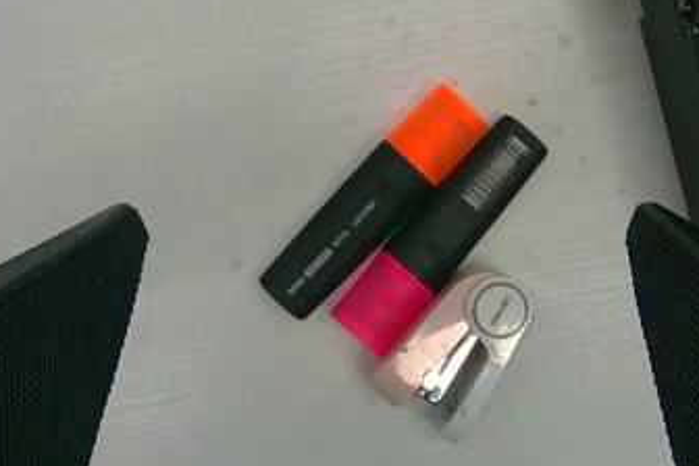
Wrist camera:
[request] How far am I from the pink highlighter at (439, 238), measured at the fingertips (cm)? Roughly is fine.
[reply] 16 cm
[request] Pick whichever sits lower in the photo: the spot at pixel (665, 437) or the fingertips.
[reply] the spot at pixel (665, 437)
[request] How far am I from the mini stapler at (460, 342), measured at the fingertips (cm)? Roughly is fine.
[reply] 16 cm
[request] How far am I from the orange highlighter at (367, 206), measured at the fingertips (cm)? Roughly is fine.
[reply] 16 cm
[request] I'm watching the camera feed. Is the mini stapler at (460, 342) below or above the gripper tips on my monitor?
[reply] below
